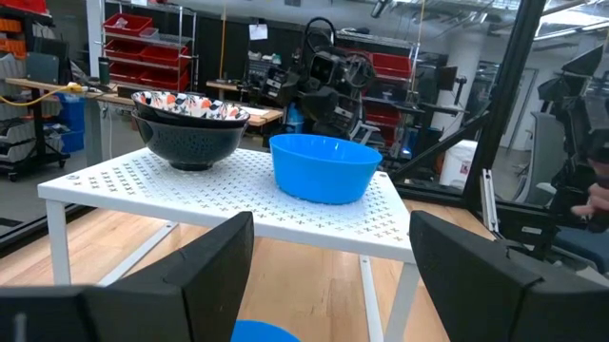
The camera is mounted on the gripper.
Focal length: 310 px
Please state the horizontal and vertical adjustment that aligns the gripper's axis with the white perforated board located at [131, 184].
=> 0.166m to the left; 0.046m down
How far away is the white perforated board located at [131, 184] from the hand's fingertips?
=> Roughly 0.231m
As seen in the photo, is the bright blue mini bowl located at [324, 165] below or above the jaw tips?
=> Above
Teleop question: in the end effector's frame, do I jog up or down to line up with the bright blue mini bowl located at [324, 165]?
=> Down
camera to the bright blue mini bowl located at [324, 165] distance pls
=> Roughly 0.273m
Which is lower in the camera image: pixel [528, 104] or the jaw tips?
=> The jaw tips
